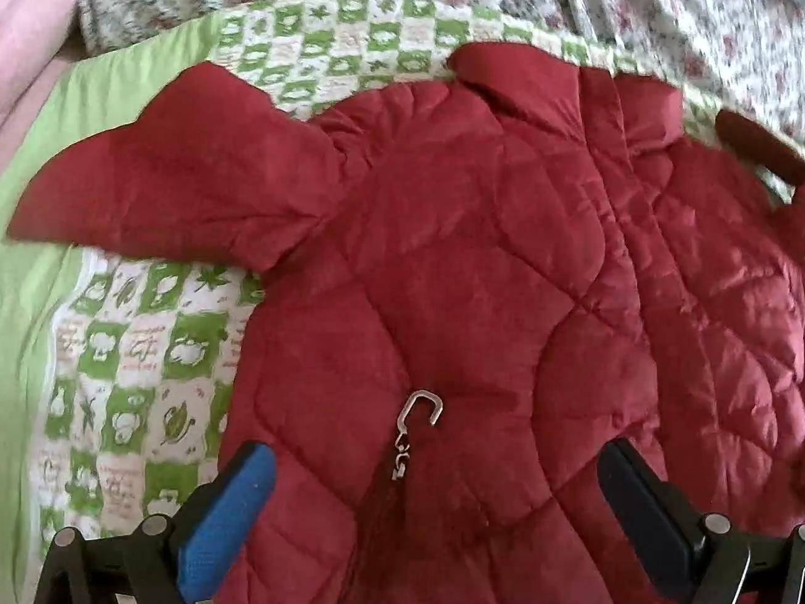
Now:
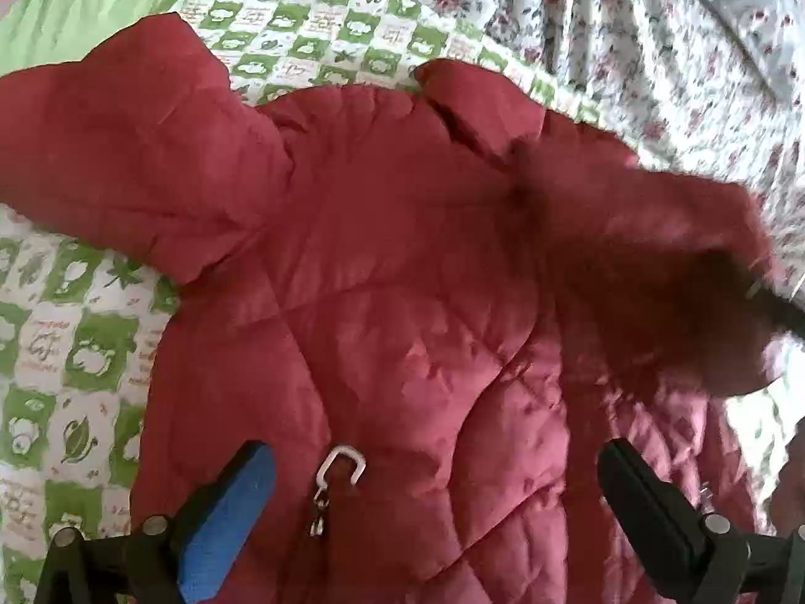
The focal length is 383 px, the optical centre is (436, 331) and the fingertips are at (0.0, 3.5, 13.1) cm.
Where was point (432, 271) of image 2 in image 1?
[491, 224]
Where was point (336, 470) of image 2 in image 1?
[415, 414]
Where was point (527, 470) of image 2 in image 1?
[615, 404]
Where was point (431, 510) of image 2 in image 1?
[513, 447]
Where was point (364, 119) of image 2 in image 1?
[404, 110]
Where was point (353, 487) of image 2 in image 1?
[432, 428]
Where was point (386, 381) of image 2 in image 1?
[456, 325]
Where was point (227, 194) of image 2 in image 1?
[289, 192]
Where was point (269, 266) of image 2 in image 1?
[338, 243]
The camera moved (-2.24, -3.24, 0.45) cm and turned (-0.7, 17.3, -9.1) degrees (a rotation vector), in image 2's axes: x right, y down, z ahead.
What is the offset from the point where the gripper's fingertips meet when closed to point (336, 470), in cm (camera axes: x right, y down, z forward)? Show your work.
Match in image 1: (415, 414)
Lens distortion: too large to triangulate
Depth by eye ≈ 16.2 cm
Right of the camera ≈ -4.6 cm
Down from the camera ≈ 6.3 cm
Offset = (right, down, depth) - fingertips = (-4.6, 6.3, 16.2) - (0.0, 3.5, 13.1) = (-4.6, 2.8, 3.1) cm
Between the fingers? no
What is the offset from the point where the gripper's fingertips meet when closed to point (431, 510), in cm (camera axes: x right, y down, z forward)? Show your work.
Match in image 1: (513, 447)
Lens distortion: too large to triangulate
Depth by eye ≈ 16.9 cm
Right of the camera ≈ -0.3 cm
Down from the camera ≈ 8.5 cm
Offset = (right, down, depth) - fingertips = (-0.3, 8.5, 16.9) - (0.0, 3.5, 13.1) = (-0.3, 5.0, 3.8) cm
Between the fingers? no
